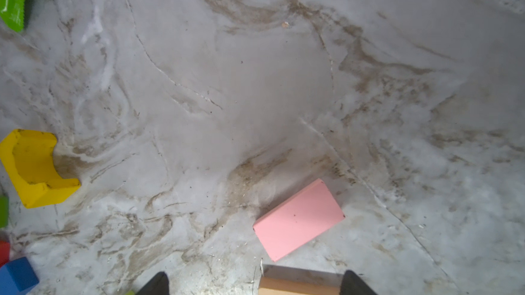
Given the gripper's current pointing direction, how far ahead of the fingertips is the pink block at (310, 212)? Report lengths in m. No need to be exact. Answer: 0.05 metres
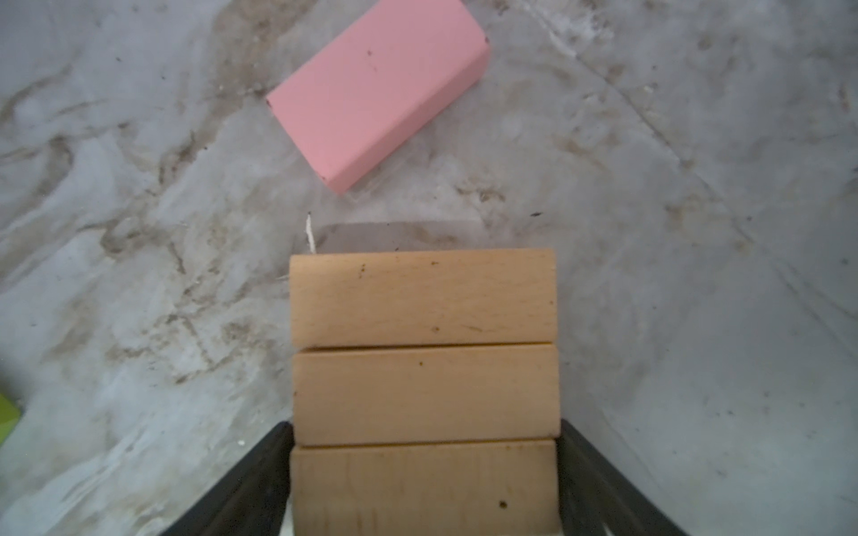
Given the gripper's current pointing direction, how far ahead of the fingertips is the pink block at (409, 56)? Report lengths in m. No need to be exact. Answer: 0.04 metres
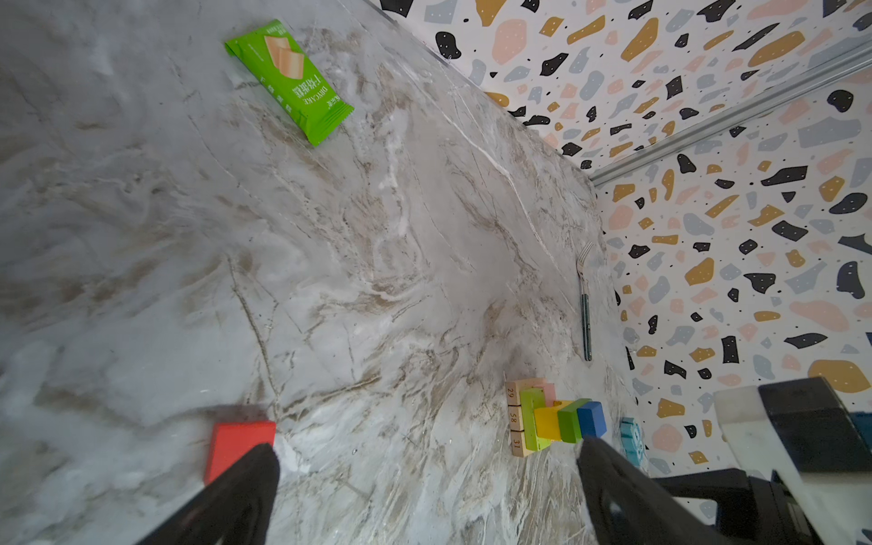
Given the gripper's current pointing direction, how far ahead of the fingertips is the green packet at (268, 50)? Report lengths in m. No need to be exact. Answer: 0.22 metres
